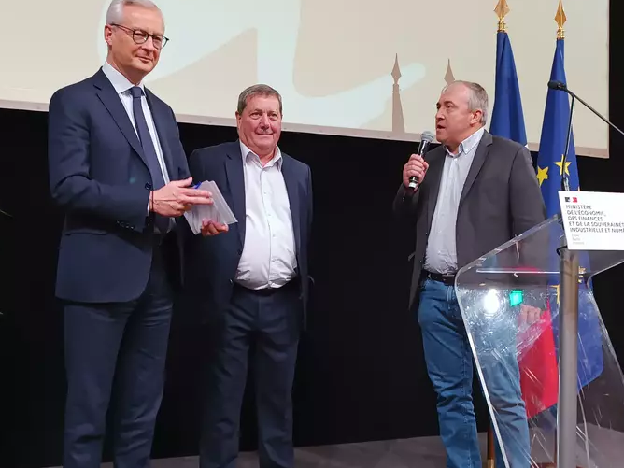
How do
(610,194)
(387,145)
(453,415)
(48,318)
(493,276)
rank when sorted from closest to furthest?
(610,194) → (493,276) → (453,415) → (48,318) → (387,145)

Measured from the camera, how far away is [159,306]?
2244 millimetres

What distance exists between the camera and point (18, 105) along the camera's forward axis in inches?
114

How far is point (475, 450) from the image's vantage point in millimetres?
2634

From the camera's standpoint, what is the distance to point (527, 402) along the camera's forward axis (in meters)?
1.85

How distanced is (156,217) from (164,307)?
0.29 m

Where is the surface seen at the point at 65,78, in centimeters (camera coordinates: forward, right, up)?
(298, -100, 63)

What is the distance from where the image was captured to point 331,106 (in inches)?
134

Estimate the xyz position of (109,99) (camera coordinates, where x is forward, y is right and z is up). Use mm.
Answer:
(2172, -598, 398)

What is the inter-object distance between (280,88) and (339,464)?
5.84ft

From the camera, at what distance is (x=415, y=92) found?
358 centimetres

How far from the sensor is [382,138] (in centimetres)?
355

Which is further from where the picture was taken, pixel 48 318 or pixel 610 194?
pixel 48 318

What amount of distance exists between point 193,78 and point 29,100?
68 cm

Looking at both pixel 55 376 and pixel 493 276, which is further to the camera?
pixel 55 376

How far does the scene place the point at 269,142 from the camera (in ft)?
8.95

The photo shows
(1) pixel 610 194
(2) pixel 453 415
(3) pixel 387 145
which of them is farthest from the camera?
(3) pixel 387 145

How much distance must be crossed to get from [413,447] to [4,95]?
8.39ft

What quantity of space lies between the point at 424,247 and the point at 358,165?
3.91ft

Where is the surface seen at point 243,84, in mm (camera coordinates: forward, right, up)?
(3258, -305, 665)

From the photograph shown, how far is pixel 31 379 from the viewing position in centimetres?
324

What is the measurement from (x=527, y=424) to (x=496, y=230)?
0.94 metres

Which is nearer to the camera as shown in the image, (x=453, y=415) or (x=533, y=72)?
(x=453, y=415)
